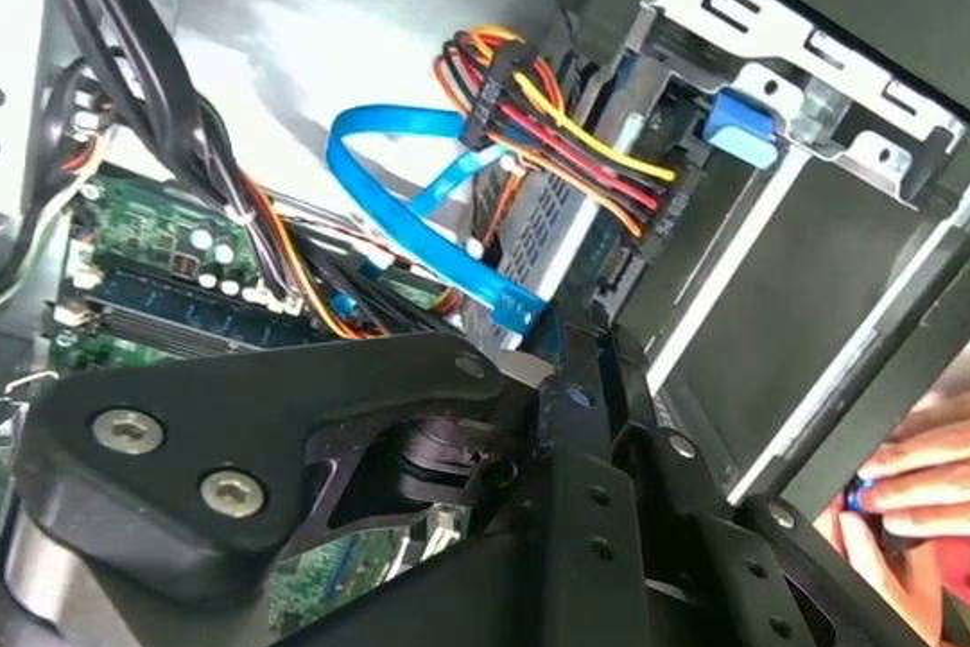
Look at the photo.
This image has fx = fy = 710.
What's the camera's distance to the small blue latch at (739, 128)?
158 mm.

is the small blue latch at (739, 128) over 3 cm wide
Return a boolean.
False

